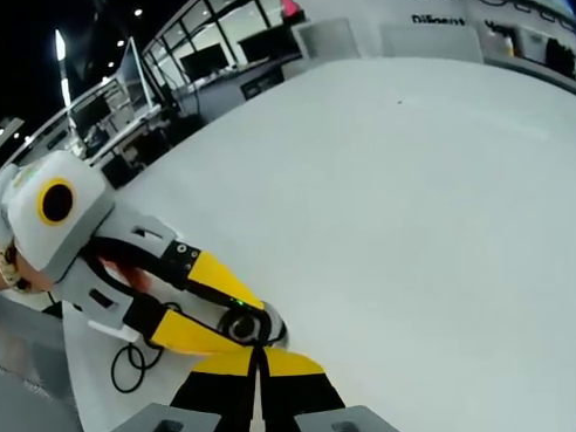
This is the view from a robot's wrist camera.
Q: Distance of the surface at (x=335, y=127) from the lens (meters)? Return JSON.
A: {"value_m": 0.355}
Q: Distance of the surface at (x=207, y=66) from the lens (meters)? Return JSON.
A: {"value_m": 2.225}
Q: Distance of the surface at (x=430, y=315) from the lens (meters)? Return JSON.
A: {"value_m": 0.121}
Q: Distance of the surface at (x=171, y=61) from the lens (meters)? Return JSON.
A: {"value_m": 3.918}
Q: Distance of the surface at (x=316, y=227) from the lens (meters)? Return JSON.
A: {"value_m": 0.206}
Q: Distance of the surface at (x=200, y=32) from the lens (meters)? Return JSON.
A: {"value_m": 3.282}
